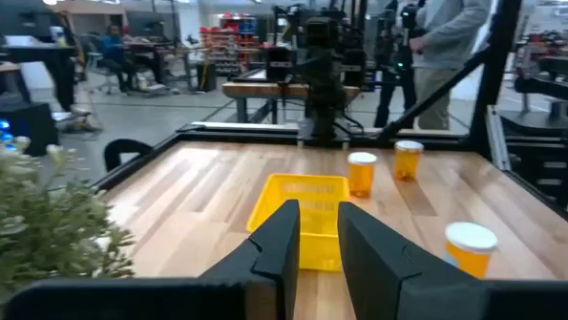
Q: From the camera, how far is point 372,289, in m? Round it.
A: Maybe 0.08m.
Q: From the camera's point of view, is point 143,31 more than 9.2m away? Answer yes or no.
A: No.
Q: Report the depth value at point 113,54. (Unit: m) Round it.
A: About 4.85m from the camera.
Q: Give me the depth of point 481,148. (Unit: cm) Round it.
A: Depth: 70cm.
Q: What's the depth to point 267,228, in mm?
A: Approximately 81mm.
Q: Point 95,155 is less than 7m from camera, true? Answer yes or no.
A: Yes.
